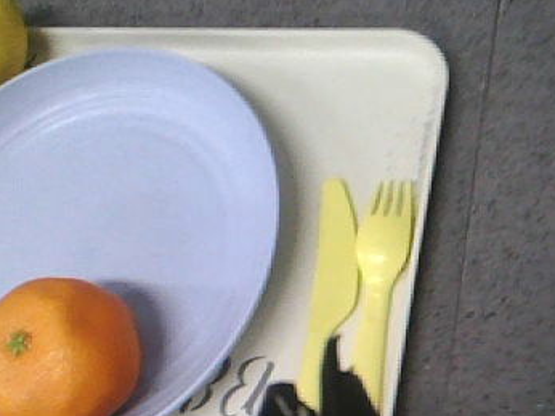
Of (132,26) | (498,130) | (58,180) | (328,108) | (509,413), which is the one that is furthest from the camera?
(132,26)

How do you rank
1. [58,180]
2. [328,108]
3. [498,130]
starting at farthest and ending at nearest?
[58,180] → [328,108] → [498,130]

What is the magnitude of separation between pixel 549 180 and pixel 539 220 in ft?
0.072

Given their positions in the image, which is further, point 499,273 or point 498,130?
point 498,130

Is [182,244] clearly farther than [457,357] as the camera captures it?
Yes

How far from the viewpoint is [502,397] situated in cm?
33.9

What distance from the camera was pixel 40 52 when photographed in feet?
1.645

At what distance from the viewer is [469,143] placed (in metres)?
0.398

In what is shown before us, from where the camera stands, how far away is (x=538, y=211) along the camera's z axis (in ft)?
1.221

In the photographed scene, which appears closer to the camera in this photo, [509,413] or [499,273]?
[509,413]

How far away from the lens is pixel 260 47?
45.2 centimetres

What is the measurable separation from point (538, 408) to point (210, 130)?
0.729ft

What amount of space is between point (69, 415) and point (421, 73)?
0.240m

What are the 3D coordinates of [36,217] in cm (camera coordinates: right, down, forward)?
(-13.5, 0.6, 45.0)

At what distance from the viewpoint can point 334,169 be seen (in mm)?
409

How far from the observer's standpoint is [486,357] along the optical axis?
13.71 inches

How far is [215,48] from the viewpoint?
1.518ft

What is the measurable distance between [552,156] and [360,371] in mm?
142

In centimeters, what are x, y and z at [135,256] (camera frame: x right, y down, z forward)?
(-7.5, 2.6, 42.0)

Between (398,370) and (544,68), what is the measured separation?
0.580 feet

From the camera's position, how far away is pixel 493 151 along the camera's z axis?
393mm

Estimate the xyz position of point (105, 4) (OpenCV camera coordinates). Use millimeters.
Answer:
(-110, -130, 514)

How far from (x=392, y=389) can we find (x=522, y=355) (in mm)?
59
